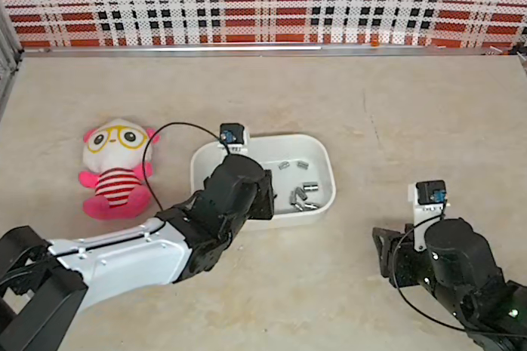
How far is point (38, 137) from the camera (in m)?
1.093
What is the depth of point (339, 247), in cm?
94.8
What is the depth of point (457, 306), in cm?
65.0
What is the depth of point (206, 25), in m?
1.263
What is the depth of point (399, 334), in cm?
85.6
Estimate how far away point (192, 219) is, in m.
0.711
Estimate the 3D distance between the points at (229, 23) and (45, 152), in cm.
48.7
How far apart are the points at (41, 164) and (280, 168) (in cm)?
45.2
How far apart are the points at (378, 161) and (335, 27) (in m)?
0.369
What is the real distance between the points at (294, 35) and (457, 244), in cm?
74.1
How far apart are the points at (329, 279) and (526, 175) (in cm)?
44.2
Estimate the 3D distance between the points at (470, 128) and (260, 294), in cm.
53.8
